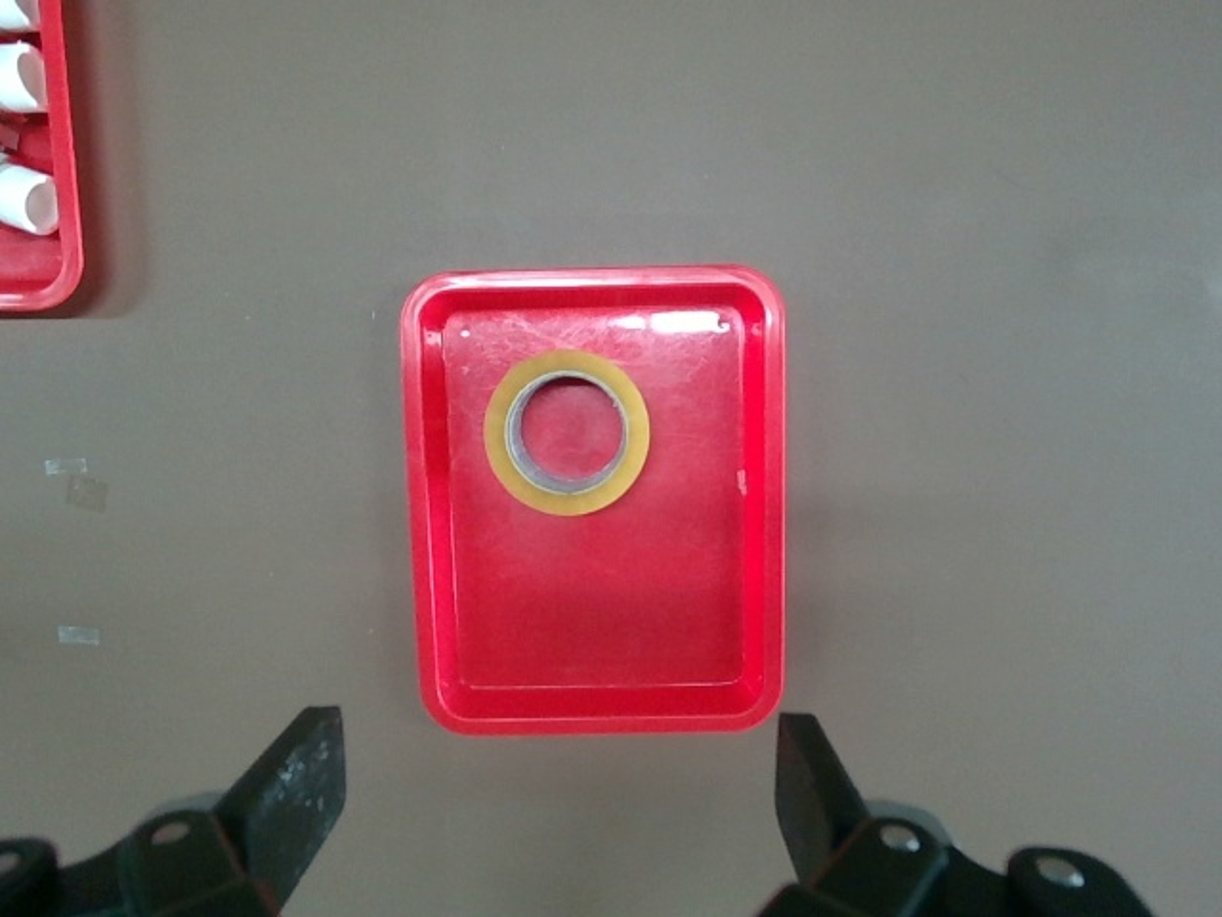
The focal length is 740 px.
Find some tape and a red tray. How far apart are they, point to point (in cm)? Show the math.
Tape: pixel (554, 495), depth ≈ 50.0 cm
Red tray: pixel (575, 612), depth ≈ 56.2 cm
Gap across the image ≈ 9.2 cm
Depth gap = 56.2 - 50.0 = 6.2 cm
Distance = √(gap across the image² + depth gap²) = √(9.2² + 6.2²) = 11.1 cm
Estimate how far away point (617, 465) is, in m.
0.499
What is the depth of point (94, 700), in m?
0.575
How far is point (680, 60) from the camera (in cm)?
51.9
